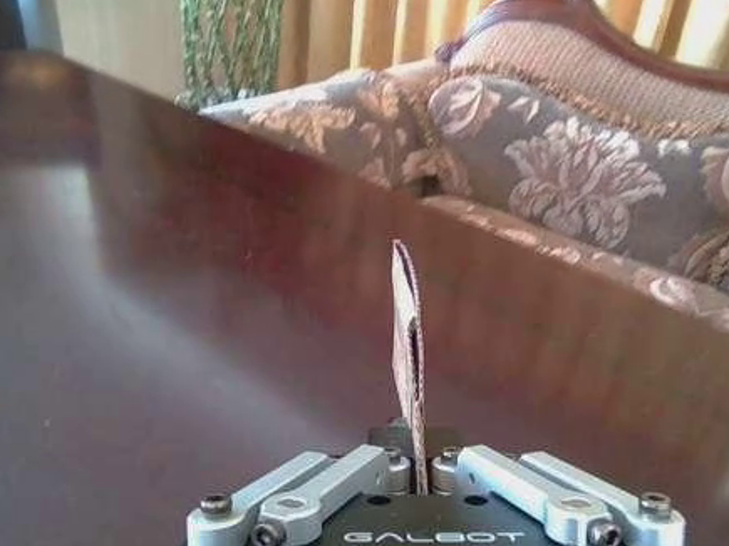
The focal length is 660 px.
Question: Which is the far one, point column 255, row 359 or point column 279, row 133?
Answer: Point column 279, row 133

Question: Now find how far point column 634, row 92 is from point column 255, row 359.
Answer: 1.31 m

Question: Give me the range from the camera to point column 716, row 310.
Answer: 1.09 m

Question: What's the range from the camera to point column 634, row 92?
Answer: 1.37 m

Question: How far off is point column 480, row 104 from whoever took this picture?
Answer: 1.37 m

